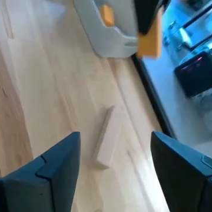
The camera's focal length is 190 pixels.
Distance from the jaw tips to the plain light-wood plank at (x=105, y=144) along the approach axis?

approx. 8 in

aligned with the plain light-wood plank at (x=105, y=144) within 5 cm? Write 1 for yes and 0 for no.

0

